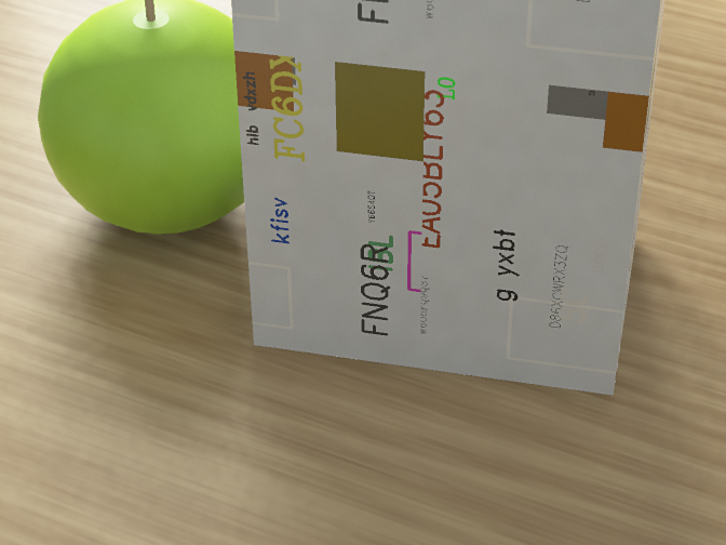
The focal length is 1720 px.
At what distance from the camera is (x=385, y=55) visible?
0.383 metres

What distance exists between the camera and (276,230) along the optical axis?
0.423 m

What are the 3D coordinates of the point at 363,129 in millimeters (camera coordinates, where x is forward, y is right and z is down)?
(397, 0, -33)

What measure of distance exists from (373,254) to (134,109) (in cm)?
7.6

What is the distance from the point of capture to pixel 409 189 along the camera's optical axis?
0.406 meters

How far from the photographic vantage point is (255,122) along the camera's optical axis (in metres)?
0.403

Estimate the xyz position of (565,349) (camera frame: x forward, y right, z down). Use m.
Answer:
(0.428, 0.050, 0.019)

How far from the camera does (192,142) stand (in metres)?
0.447

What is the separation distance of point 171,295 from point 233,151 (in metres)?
0.044

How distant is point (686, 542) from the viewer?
0.398m

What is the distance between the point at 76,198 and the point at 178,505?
103mm

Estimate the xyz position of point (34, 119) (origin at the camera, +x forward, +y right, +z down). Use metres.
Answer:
(0.530, -0.102, -0.047)

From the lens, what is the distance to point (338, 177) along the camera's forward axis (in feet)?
1.338

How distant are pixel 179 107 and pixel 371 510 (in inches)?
4.62

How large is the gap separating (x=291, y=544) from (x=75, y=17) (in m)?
0.244

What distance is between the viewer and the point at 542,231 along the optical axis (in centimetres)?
40.5

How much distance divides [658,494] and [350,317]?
3.48 inches

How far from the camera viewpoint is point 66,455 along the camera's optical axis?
421mm
